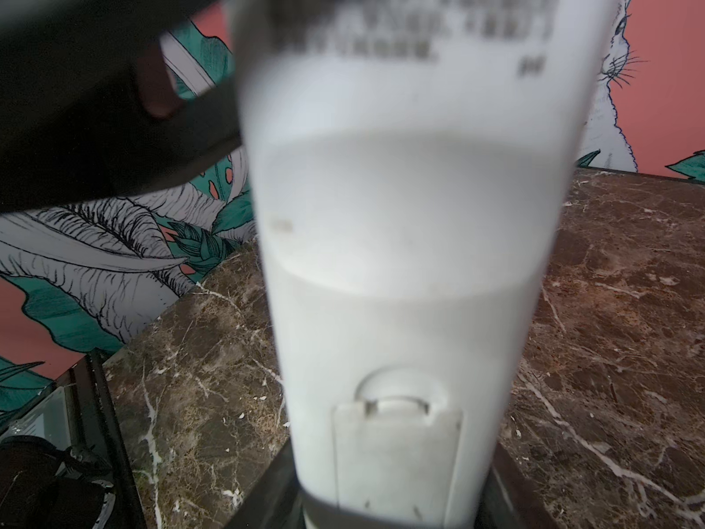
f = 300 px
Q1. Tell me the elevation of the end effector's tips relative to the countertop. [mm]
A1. approximately 226 millimeters

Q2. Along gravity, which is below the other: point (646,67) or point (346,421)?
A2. point (646,67)

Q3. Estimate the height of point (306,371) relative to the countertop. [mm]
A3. approximately 280 millimeters

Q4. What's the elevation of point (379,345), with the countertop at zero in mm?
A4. approximately 283 millimeters

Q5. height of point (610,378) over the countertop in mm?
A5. approximately 0 millimeters

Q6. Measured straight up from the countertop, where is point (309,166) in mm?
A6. approximately 308 millimeters

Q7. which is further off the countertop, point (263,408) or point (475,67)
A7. point (475,67)

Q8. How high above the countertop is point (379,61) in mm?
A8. approximately 315 millimeters

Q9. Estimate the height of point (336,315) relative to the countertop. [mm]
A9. approximately 289 millimeters

